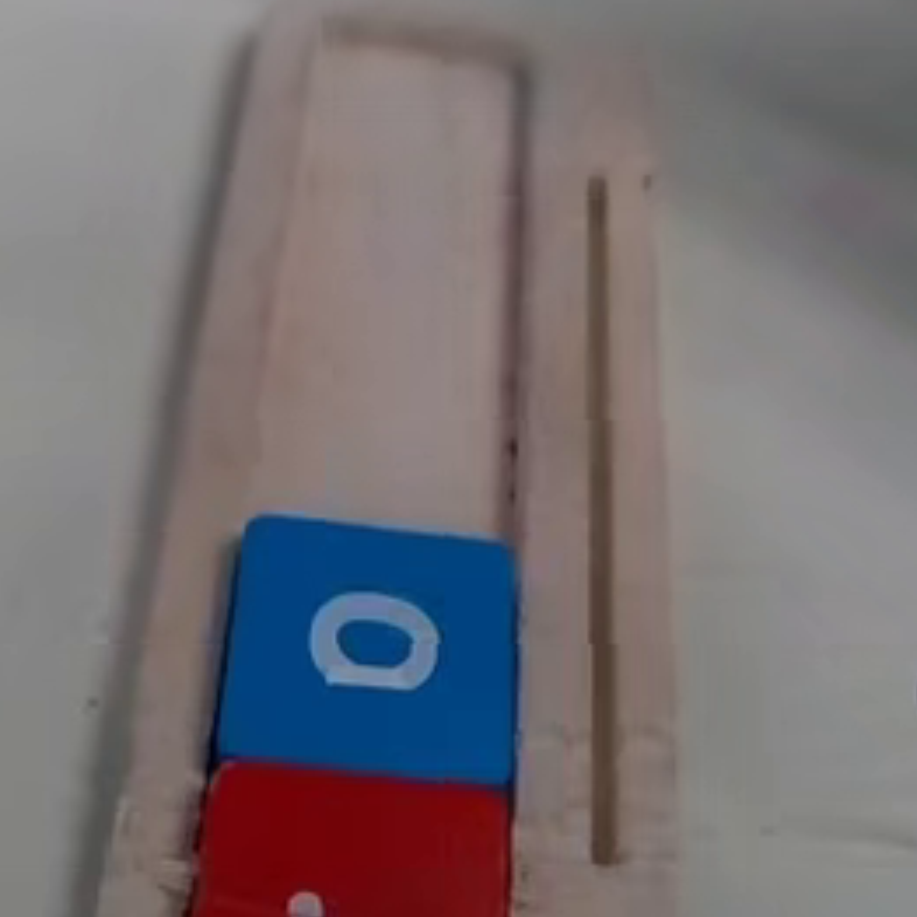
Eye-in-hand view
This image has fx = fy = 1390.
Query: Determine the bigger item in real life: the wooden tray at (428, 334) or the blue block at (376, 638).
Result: wooden tray
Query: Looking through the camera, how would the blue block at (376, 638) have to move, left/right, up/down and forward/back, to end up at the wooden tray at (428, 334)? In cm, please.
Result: right: 0.8, up: 3.9 and forward: 3.1
